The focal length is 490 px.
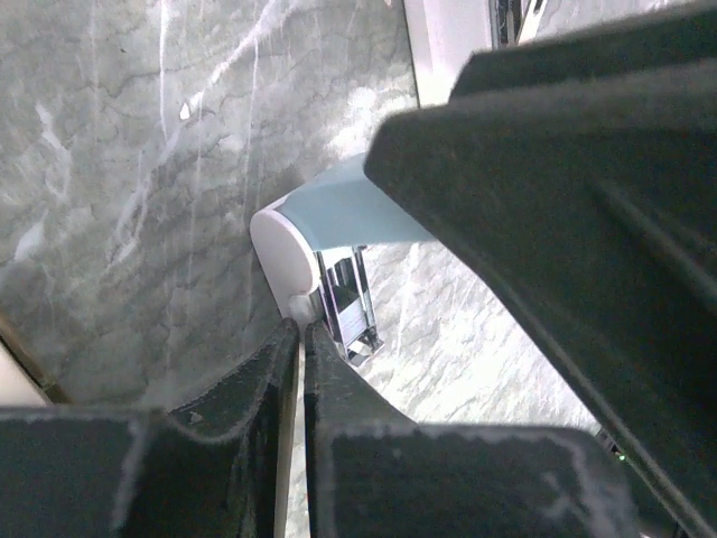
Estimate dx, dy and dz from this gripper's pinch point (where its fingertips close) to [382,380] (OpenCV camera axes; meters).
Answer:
(0.027, 0.026, 0.047)

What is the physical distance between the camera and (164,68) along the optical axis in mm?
109

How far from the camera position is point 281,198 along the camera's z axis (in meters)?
0.127

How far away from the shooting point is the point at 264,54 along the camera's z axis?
0.416ft

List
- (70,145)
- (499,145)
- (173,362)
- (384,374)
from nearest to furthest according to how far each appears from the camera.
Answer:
(499,145), (70,145), (173,362), (384,374)

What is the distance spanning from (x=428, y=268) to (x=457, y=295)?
2.8 cm

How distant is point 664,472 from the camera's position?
6.6cm

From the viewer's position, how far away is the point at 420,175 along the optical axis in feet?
0.253

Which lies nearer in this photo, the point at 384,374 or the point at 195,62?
the point at 195,62

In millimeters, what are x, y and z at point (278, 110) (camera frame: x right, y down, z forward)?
(-22, -44, 134)

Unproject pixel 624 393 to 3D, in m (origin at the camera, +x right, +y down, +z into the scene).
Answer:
(0.037, 0.017, 0.070)

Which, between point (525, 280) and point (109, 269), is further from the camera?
point (109, 269)

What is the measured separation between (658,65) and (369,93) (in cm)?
9.5

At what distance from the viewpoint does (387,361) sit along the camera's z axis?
0.637ft

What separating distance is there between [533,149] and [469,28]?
0.105 m

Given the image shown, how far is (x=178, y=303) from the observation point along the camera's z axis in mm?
125

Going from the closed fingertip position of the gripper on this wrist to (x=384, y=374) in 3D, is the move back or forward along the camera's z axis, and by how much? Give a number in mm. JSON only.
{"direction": "forward", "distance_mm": 47}

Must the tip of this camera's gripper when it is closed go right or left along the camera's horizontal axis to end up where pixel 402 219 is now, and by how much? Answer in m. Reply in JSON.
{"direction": "right", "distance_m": 0.027}

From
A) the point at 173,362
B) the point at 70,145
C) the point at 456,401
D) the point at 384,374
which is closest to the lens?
the point at 70,145

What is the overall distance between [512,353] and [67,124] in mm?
241

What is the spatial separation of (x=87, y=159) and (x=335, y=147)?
7.3cm

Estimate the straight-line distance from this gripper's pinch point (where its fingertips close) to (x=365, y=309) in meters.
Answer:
0.021

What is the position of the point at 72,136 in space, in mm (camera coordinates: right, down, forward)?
(-61, -28, 98)

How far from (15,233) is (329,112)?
9.1 centimetres

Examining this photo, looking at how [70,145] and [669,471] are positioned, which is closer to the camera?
[669,471]

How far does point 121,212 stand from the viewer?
10.9 cm

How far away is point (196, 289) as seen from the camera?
0.128m
